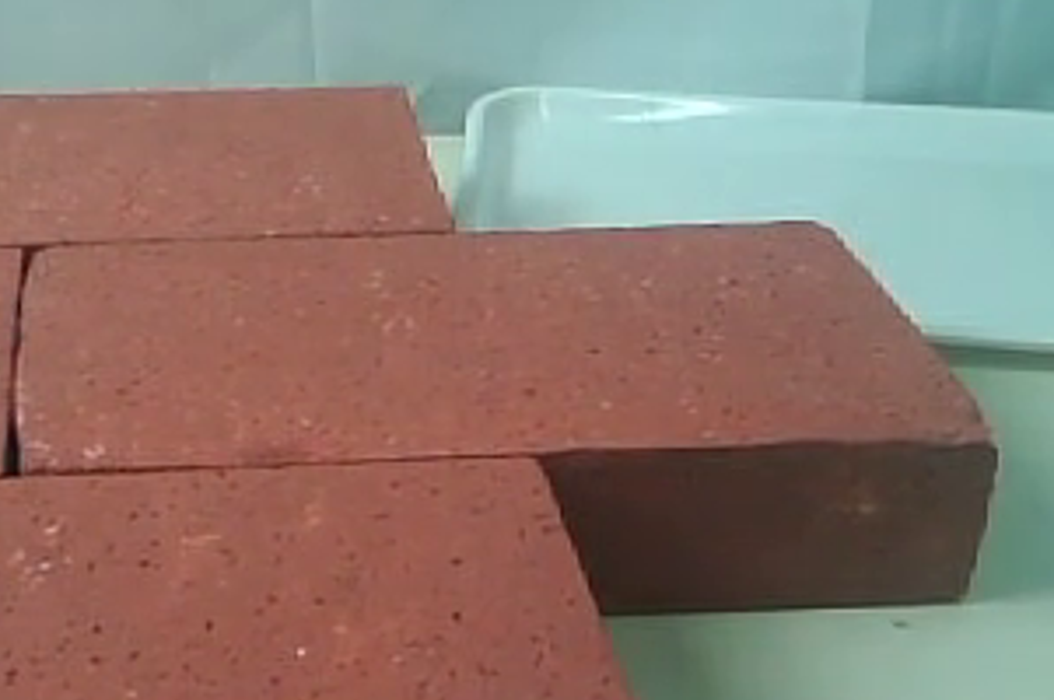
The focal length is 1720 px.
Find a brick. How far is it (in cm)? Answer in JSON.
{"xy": [754, 439], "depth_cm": 40.9}
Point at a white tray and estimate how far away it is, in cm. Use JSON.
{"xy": [1020, 229], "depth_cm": 61.9}
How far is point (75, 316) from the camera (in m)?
0.46
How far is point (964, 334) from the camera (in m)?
0.54
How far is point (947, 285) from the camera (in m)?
0.58
